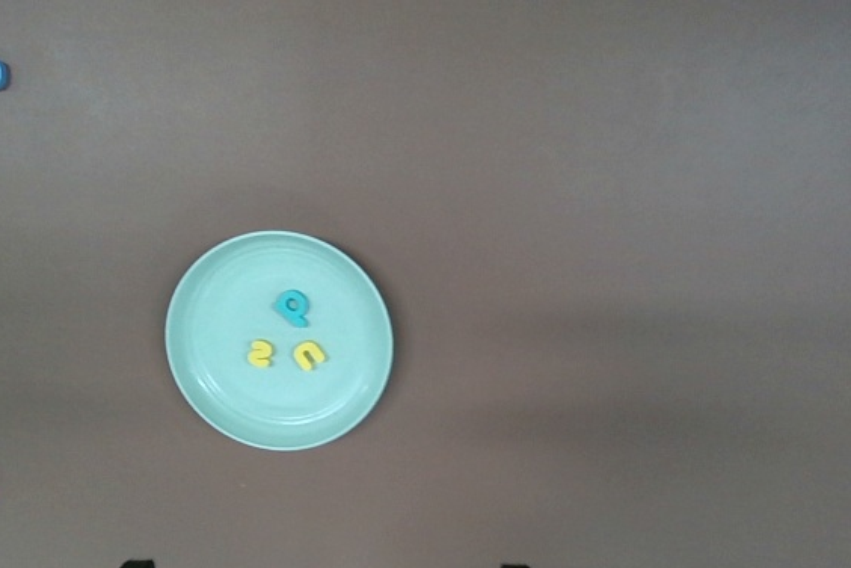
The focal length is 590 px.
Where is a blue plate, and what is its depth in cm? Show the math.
Location: (236, 302)
Edge pixels: (166, 340), (393, 340)
Size in pixels = 393 - 166 = 227 px
Real size: about 20.0 cm
Distance from the camera = focal length * real size / size in pixels = 590 * 20.0 / 227 = 52.0 cm
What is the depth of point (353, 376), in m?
0.536
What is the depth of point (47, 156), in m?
0.494
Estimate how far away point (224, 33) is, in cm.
46.3
